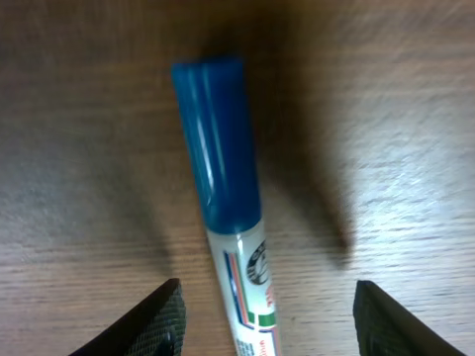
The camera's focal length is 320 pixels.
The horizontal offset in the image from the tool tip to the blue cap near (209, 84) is 1.2 centimeters to the left.
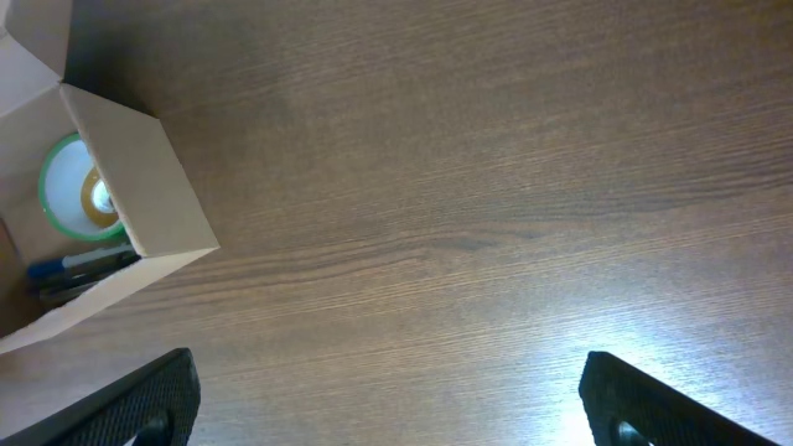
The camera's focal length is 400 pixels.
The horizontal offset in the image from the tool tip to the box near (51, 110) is 26.0 centimeters to the left.
